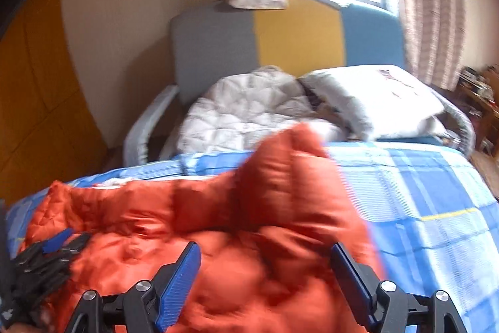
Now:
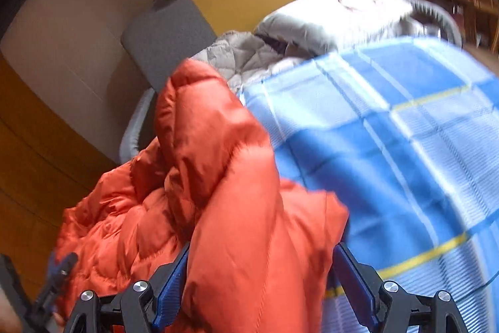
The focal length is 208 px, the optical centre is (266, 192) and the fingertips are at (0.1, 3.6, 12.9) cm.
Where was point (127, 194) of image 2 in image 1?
[162, 217]
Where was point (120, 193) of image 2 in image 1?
[154, 214]
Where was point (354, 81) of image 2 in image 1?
[397, 183]
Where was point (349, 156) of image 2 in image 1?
[387, 253]
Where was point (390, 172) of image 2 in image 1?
[410, 273]
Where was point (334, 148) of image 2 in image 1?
[378, 243]
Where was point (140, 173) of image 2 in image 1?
[194, 205]
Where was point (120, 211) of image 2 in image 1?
[151, 236]
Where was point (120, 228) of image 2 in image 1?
[151, 256]
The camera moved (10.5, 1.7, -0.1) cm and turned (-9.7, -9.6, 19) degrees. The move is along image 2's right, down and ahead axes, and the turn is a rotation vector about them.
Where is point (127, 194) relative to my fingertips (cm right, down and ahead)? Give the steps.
Same point in image 1: (162, 217)
Lens distortion: too large to triangulate
Depth by eye ≈ 20.7 cm
Right of the camera ≈ -16.6 cm
Down from the camera ≈ 0.1 cm
From the fingertips = (right, down, depth) - fingertips = (-16.6, 0.1, 20.7) - (0.1, 3.6, 12.9) = (-16.7, -3.5, 7.8) cm
Between the fingers? no
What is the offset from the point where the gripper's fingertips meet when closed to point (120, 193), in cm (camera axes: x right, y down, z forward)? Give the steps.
Same point in image 1: (154, 214)
Lens distortion: too large to triangulate
Depth by eye ≈ 20.4 cm
Right of the camera ≈ -17.4 cm
Down from the camera ≈ 0.1 cm
From the fingertips = (right, down, depth) - fingertips = (-17.4, 0.1, 20.4) - (0.1, 3.6, 12.9) = (-17.5, -3.5, 7.5) cm
Between the fingers? no
